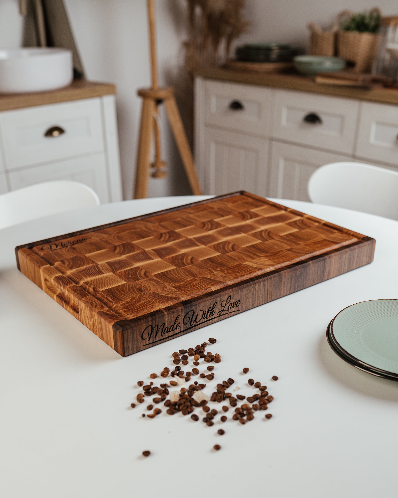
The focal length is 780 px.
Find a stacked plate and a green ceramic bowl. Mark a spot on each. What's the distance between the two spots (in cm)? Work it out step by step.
Stacked plate: at (265, 53), depth ≈ 320.2 cm
Green ceramic bowl: at (317, 63), depth ≈ 301.0 cm
Gap across the image ≈ 20.4 cm
Depth gap = 320.2 - 301.0 = 19.2 cm
Distance = sqrt(gap across the image^2 + depth gap^2) = sqrt(20.4^2 + 19.2^2) = 28.0 cm
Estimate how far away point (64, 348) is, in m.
1.569
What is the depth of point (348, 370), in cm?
152.8
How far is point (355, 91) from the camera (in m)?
2.824
